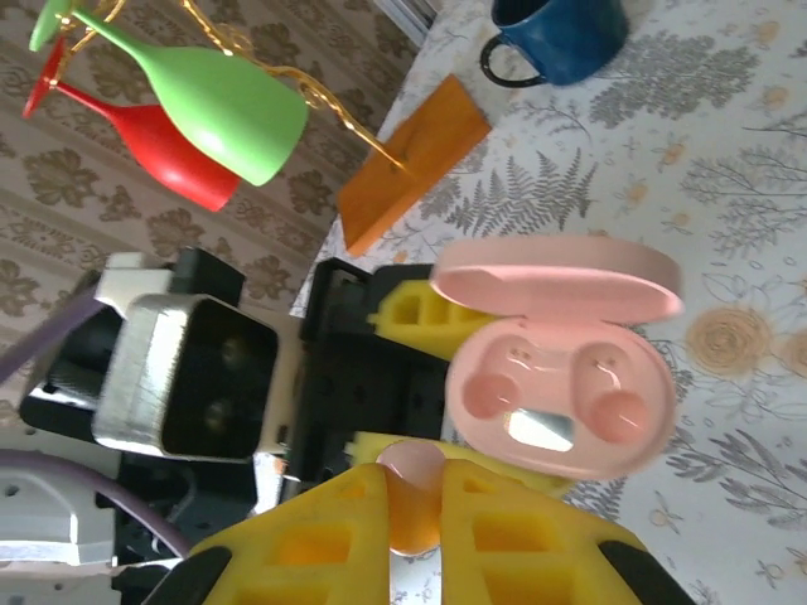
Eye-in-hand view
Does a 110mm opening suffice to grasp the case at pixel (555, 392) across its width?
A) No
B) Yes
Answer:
B
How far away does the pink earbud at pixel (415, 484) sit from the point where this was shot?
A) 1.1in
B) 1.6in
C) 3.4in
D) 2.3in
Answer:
C
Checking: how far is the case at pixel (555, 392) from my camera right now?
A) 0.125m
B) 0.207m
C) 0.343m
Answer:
A
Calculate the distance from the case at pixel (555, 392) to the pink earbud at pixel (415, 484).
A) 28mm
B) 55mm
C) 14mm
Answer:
B
